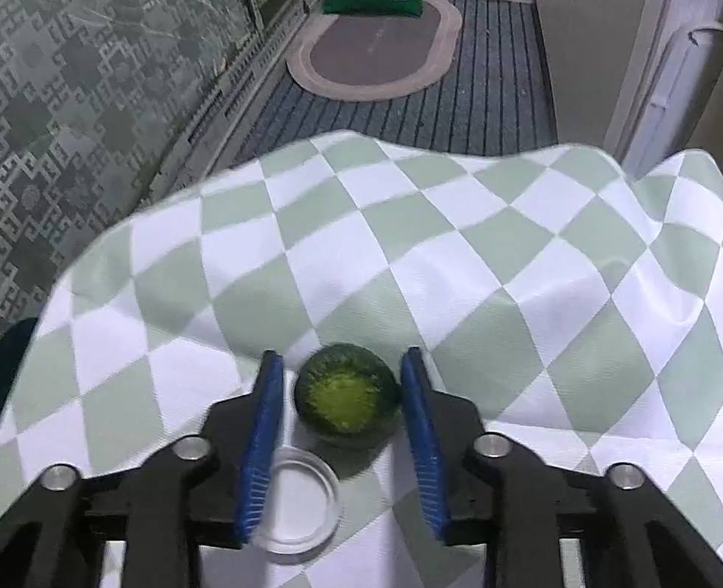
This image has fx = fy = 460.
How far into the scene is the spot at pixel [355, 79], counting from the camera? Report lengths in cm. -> Around 90.0 centimetres.
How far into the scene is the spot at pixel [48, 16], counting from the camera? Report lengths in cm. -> Around 35.3 centimetres.
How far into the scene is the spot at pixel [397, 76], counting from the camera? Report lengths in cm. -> Around 89.4 centimetres.
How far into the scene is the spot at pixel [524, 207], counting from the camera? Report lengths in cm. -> Around 16.6 centimetres.
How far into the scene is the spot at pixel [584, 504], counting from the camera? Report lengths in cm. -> Around 7.0 centimetres.
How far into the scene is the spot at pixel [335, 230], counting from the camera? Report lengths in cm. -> Around 15.6 centimetres.
